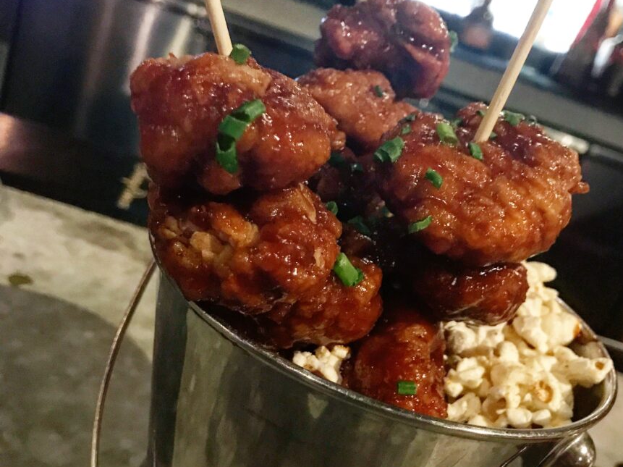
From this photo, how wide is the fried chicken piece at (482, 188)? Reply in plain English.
Edge to edge, the fried chicken piece at (482, 188) spans 5.4cm.
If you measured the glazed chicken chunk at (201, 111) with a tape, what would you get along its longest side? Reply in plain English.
Measured end to end, the glazed chicken chunk at (201, 111) is approximately 5.0cm.
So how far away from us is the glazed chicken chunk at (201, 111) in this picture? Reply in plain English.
The camera sees the glazed chicken chunk at (201, 111) at a depth of 22.7cm.
